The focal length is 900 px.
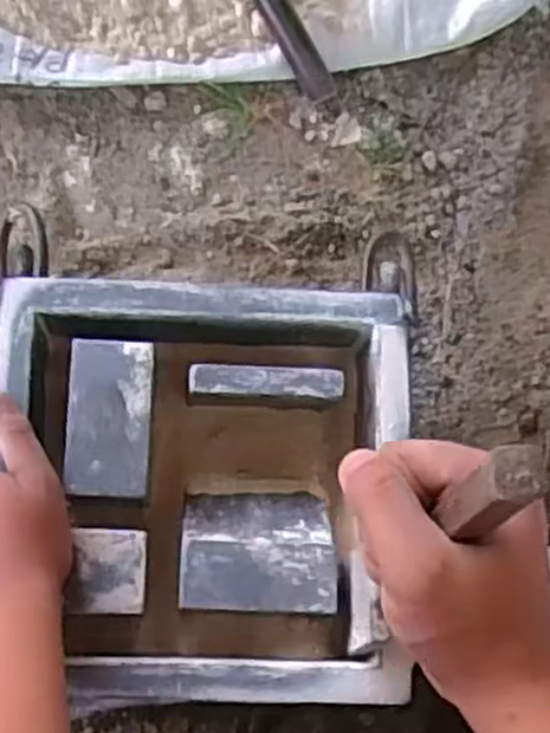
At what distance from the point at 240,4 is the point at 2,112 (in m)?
0.20

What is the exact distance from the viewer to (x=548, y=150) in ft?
2.47

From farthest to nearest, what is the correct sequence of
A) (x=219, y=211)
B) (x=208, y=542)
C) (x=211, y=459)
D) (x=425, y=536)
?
(x=219, y=211) → (x=211, y=459) → (x=208, y=542) → (x=425, y=536)

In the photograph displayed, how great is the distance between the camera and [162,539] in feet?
1.82

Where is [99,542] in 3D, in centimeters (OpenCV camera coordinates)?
(-9.9, 10.0, 50.1)

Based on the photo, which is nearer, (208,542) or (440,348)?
(208,542)

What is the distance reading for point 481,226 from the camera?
727mm

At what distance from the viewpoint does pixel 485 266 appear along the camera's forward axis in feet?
2.37

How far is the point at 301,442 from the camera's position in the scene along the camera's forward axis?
1.959 feet

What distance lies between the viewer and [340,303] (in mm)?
552

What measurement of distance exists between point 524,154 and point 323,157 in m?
0.16

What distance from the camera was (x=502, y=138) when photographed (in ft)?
2.44

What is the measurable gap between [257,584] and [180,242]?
0.947ft

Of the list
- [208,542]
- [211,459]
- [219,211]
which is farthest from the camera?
[219,211]

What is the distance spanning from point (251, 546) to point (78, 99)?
0.39 meters

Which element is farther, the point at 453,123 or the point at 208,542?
the point at 453,123

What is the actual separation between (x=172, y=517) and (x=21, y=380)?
12.7 cm

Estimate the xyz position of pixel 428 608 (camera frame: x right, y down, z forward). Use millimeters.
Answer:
(57, 90, 332)

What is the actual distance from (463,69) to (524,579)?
524 millimetres

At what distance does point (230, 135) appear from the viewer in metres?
0.71

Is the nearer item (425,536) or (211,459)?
(425,536)

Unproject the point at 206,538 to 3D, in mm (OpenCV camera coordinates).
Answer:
(-40, 101, 524)

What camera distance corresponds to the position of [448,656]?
33.7cm
